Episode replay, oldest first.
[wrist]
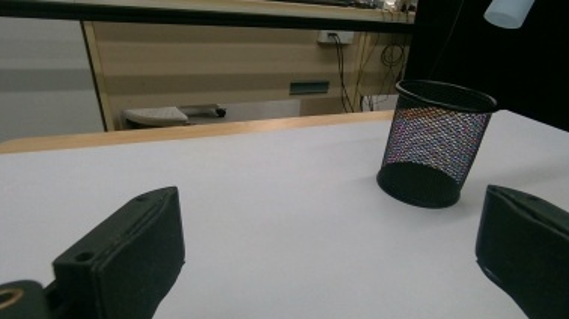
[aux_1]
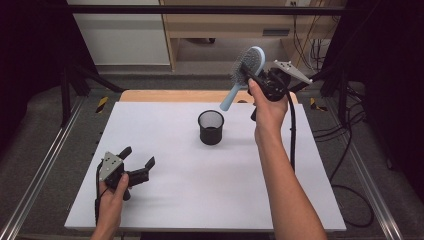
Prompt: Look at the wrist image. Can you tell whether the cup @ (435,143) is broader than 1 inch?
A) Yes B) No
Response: A

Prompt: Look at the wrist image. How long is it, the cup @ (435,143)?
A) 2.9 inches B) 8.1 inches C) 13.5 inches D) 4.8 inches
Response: D

